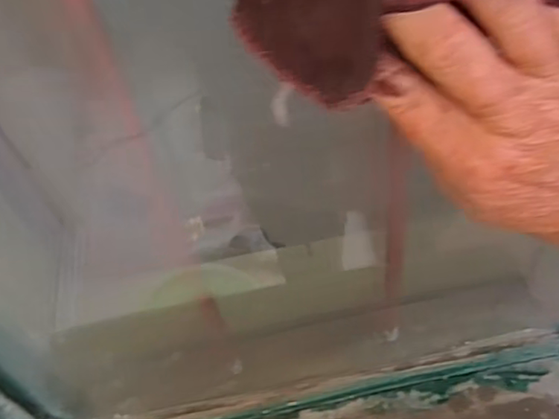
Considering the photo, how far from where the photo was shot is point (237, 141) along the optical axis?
3.394 ft

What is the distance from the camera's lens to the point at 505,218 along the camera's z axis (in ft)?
0.842

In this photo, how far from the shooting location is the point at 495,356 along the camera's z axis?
1.920 ft

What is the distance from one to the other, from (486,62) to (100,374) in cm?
53.8

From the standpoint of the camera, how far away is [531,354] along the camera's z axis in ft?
1.930

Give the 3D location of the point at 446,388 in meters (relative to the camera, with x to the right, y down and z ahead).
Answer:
(0.166, 0.174, 0.587)

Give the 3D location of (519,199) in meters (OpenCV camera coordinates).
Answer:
(0.102, -0.004, 0.247)

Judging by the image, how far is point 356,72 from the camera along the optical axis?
0.221 meters

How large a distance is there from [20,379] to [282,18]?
1.331 feet

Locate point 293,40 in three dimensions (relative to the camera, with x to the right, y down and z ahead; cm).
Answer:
(0.6, -6.4, 22.2)

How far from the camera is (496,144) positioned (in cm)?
22.8

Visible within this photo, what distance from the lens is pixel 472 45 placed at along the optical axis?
21.0 cm

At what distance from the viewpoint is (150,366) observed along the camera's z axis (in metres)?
0.646

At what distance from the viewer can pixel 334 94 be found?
0.233 meters
